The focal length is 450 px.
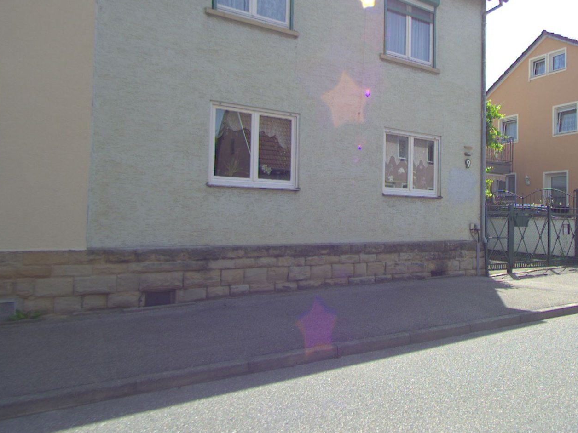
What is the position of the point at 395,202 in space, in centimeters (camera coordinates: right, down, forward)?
(221, -28, 916)

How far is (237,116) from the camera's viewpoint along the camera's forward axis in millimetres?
8038

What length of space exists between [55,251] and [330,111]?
16.0 feet

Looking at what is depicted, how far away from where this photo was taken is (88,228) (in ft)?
22.1

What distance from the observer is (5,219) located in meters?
6.34

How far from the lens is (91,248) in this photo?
676 centimetres

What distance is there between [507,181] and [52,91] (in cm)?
1780

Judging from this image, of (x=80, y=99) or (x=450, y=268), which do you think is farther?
(x=450, y=268)

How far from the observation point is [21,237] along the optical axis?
21.1 feet

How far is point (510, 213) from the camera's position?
35.4 ft

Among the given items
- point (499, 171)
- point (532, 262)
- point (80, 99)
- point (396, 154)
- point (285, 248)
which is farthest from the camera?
point (499, 171)

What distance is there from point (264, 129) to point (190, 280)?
9.44 feet

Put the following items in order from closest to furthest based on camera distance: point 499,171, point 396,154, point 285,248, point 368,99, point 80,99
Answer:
point 80,99 → point 285,248 → point 368,99 → point 396,154 → point 499,171

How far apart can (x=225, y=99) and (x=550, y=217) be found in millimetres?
10375

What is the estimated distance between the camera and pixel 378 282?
8.88 m

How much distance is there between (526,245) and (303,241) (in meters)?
8.76

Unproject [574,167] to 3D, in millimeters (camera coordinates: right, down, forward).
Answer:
(10843, -1797, 15915)

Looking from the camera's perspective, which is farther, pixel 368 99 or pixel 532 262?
pixel 532 262

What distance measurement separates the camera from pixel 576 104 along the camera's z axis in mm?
15774

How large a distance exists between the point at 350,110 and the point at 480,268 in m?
4.83

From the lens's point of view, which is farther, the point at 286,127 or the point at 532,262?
the point at 532,262

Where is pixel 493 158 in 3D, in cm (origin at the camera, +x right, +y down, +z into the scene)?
(920, -251, 1936)

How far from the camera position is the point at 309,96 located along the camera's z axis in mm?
8280
